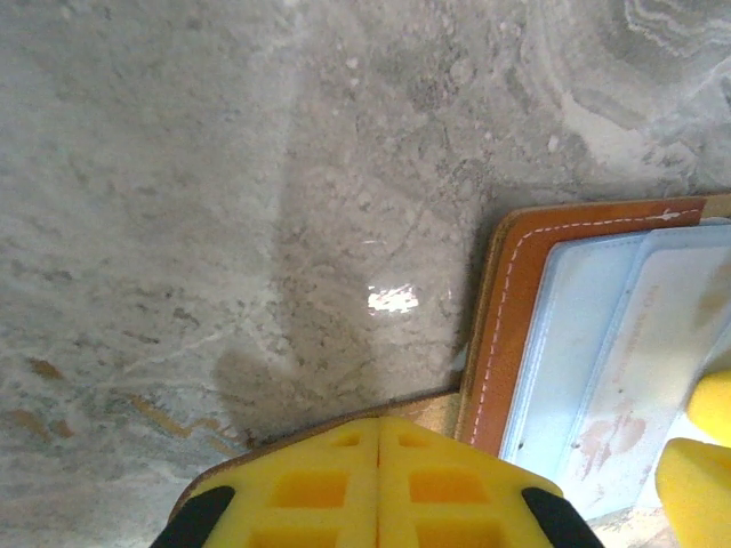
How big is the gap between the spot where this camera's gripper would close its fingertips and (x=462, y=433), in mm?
19

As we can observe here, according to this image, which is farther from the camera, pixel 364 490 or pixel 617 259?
pixel 617 259

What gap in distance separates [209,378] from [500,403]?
0.060 metres

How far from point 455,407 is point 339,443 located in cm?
3.1

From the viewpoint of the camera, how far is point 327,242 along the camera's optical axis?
0.234 feet

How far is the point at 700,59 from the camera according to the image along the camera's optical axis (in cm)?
8.7

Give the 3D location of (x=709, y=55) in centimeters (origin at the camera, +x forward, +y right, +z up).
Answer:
(8.8, 6.7, 4.3)

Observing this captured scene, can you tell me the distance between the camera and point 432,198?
0.248 ft

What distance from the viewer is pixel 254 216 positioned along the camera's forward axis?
0.065 meters

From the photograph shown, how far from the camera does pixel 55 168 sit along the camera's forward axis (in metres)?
0.052

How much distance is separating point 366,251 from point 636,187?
63 mm

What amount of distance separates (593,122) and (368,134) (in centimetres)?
4.6

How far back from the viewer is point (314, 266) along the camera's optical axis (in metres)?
0.072

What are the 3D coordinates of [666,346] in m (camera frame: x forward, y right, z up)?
(0.111, 0.074, -0.018)

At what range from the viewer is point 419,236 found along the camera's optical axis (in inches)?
3.07

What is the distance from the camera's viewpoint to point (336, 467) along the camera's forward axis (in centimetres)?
6.9

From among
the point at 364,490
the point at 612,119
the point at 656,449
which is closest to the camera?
the point at 364,490

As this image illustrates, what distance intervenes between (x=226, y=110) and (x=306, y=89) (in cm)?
1.1

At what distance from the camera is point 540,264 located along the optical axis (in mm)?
84

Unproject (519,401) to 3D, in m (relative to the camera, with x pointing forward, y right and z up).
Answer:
(0.098, 0.032, -0.028)

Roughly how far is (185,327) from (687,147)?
0.107 meters

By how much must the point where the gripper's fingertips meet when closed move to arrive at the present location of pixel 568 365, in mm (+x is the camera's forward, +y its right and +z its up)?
(6, 43, 15)

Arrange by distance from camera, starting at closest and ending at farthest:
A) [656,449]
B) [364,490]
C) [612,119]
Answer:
[364,490], [612,119], [656,449]

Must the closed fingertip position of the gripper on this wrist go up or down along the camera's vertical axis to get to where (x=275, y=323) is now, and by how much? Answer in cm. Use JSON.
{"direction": "up", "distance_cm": 2.7}

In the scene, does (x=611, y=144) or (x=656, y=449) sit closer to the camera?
(x=611, y=144)

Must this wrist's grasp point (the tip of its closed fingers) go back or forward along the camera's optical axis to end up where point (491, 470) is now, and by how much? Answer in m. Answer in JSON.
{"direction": "back", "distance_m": 0.026}
